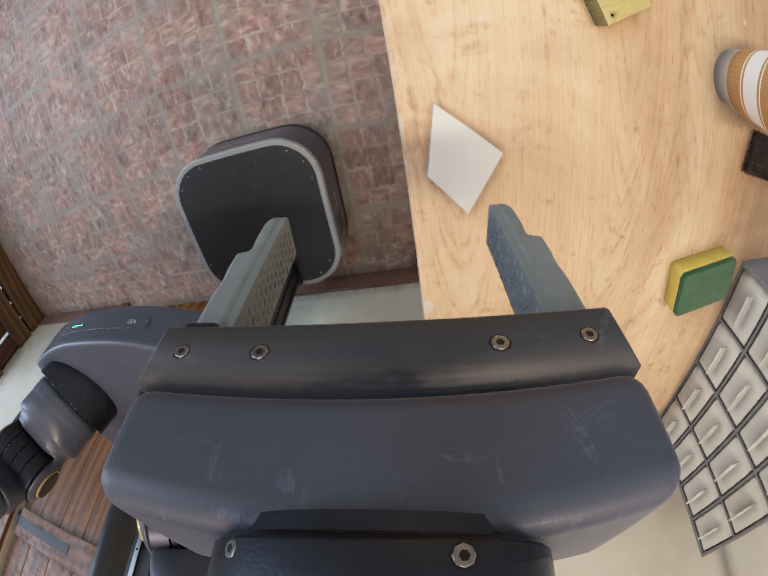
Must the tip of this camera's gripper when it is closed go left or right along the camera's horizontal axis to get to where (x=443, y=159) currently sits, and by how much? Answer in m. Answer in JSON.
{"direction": "right", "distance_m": 0.045}

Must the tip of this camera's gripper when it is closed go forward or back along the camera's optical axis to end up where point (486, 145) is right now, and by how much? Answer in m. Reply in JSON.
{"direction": "forward", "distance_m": 0.104}

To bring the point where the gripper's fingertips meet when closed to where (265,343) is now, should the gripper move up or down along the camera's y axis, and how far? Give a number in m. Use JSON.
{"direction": "down", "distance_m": 0.039}

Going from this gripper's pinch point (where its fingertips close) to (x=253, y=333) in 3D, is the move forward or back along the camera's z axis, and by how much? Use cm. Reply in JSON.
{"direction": "back", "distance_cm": 8.3}

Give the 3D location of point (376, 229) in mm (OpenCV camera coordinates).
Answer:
(-27, -212, 1312)

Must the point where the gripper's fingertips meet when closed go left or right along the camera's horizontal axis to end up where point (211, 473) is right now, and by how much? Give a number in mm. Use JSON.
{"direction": "left", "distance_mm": 31}

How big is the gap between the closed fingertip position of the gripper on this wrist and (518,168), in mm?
181

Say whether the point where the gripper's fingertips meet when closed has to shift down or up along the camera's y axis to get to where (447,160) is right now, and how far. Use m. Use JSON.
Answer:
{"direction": "up", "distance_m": 0.075}

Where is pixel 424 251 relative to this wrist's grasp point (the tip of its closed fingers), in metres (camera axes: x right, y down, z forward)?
(0.036, -0.007, 0.175)

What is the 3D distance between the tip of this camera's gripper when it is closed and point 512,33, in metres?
0.196

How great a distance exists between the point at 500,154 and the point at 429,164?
59mm

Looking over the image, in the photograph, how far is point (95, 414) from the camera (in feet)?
1.452

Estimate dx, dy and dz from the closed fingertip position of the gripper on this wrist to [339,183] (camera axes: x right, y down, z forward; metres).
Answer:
(-0.145, -0.309, 0.973)

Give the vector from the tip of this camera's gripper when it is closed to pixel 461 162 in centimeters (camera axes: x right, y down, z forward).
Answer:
(6.0, -7.4, 11.4)

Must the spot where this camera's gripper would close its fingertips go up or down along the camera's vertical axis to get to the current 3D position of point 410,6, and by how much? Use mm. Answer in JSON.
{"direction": "up", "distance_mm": 176}

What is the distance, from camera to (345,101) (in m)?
1.031

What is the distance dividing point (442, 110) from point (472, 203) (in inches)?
3.30

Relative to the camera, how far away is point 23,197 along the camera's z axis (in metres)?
1.167

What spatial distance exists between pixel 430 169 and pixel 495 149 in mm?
55

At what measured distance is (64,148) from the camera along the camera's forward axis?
3.450ft
